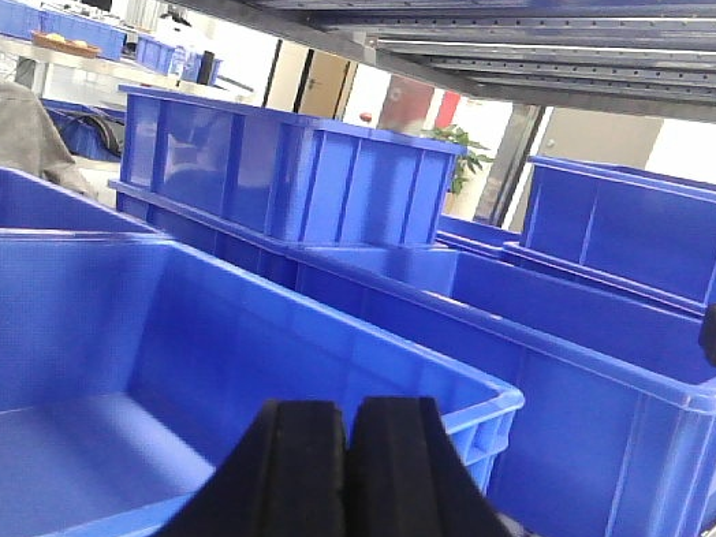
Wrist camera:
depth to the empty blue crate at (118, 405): 25 in
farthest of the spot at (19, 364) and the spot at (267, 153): The spot at (267, 153)
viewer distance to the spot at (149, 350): 25 in
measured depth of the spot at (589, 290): 35 in
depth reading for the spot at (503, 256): 45 in
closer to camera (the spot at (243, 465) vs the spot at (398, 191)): The spot at (243, 465)
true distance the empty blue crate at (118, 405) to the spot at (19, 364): 4 in
